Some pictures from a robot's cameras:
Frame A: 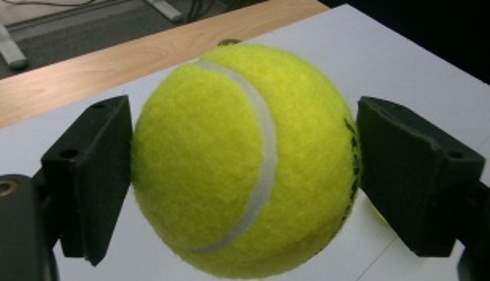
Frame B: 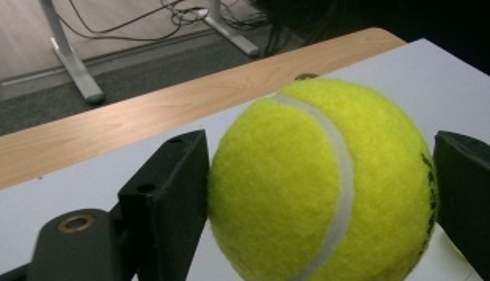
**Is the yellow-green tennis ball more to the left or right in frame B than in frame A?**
right

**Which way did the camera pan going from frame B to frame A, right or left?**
right

